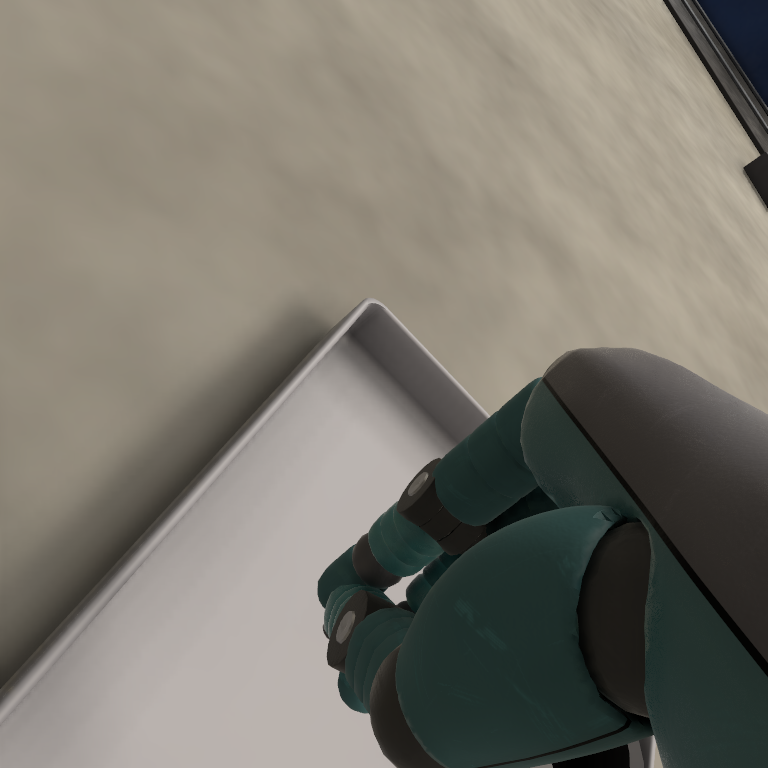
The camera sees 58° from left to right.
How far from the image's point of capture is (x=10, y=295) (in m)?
0.262

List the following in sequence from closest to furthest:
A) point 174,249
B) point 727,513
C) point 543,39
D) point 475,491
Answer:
point 727,513, point 475,491, point 174,249, point 543,39

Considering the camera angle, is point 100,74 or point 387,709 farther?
point 100,74

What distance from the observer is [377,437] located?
1.136ft

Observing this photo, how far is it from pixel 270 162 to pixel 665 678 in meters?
0.386

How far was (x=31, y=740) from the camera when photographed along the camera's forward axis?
0.646 ft

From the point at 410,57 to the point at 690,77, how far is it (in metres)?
1.222

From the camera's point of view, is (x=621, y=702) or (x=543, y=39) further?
(x=543, y=39)

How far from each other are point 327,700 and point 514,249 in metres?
0.396

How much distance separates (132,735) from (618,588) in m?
0.192

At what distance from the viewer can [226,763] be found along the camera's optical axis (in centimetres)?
22.7

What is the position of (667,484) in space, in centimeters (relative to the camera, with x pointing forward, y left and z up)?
(8.0, -3.3, -1.2)

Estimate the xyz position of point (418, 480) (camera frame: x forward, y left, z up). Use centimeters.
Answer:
(15.7, -0.8, -2.2)

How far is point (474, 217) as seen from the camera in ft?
1.771

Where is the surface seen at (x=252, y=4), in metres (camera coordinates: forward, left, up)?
(0.480, 0.091, 0.264)

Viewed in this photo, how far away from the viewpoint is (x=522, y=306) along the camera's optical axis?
520mm

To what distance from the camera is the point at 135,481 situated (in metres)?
0.258

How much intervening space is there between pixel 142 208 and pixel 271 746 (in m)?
0.237

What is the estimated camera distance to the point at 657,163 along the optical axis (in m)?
0.989

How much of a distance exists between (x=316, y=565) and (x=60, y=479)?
4.14 inches

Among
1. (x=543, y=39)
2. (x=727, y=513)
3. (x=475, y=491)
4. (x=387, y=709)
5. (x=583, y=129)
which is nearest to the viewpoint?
(x=727, y=513)

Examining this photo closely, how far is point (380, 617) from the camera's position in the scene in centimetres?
13.6

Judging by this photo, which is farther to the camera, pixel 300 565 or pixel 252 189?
pixel 252 189
